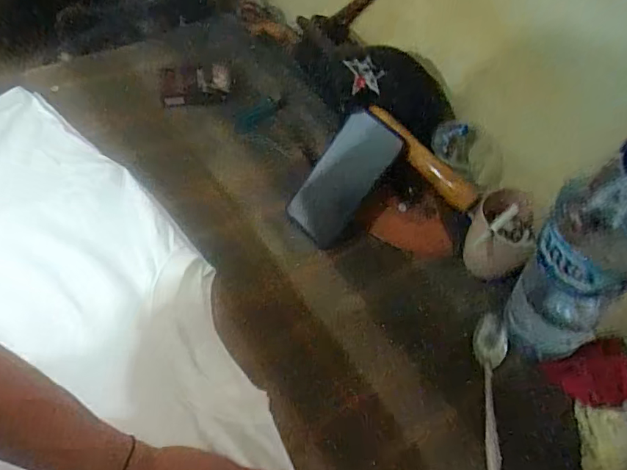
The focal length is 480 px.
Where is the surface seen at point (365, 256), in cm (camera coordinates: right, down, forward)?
(6.6, 2.8, 61.5)

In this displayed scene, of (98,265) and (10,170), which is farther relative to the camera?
(10,170)

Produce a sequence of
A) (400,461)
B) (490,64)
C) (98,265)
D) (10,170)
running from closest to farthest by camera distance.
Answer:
(400,461) → (98,265) → (10,170) → (490,64)

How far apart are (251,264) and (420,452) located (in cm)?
28.9

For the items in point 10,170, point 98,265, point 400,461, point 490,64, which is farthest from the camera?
point 490,64

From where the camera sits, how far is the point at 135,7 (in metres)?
0.836

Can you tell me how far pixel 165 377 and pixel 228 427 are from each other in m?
0.083

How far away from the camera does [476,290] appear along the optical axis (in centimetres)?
57.3

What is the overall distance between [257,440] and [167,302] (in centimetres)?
17.5

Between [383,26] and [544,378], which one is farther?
[383,26]

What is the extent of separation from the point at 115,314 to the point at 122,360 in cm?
5.6

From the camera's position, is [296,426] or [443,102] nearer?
[296,426]

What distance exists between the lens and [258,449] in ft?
1.553

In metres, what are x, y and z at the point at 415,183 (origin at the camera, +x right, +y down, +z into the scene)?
(0.130, -0.066, 0.614)

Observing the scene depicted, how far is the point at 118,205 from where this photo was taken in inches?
23.69

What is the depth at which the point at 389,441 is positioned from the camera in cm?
50.4

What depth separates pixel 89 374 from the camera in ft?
1.628

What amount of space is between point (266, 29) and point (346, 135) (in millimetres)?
303

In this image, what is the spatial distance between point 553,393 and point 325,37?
1.822 ft

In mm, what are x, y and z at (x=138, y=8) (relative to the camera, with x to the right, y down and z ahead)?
(-303, -392, 837)

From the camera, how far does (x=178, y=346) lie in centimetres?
51.0

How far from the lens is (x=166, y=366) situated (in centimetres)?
50.0

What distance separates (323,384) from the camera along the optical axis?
53.6 centimetres
